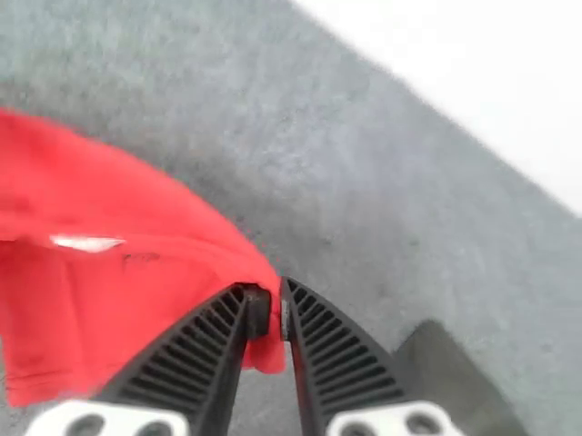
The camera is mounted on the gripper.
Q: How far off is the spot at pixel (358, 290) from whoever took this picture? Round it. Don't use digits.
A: Thirty-eight centimetres
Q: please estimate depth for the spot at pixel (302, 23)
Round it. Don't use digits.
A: Forty-one centimetres
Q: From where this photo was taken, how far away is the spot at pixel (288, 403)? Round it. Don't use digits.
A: Thirty-four centimetres
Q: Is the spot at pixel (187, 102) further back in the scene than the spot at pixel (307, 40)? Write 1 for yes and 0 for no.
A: 0
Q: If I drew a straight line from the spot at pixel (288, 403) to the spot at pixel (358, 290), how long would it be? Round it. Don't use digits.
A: Eleven centimetres
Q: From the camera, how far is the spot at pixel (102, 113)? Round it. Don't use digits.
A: Thirty-two centimetres
